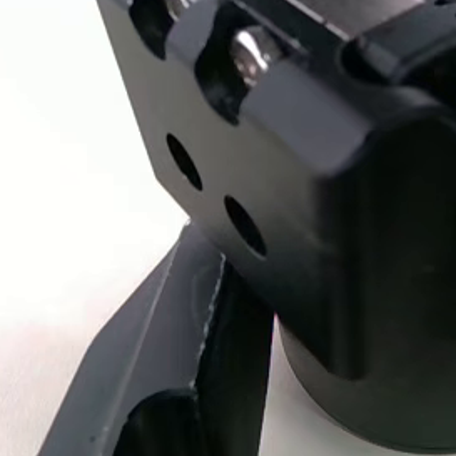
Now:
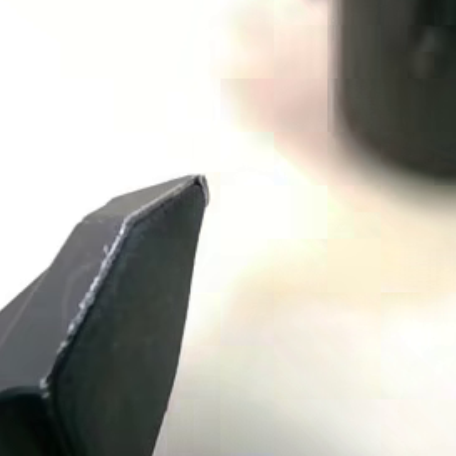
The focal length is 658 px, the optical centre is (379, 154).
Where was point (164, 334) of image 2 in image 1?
on the gripper
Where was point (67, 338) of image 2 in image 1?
on the gripper
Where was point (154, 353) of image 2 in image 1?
on the gripper
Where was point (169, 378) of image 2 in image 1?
on the gripper
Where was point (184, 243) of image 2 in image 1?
on the gripper
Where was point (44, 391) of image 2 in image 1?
on the gripper
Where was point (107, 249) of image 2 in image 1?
on the gripper
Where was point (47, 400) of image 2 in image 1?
on the gripper
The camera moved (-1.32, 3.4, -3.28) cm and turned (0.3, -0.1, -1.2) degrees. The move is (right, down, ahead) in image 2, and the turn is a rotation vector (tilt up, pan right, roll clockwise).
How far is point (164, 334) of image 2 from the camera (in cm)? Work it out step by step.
Match in image 1: it moves with the camera, so can't triangulate
Estimated depth: about 8.0 cm
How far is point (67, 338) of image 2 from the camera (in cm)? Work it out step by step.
Match in image 1: it moves with the camera, so can't triangulate
Estimated depth: about 6.0 cm
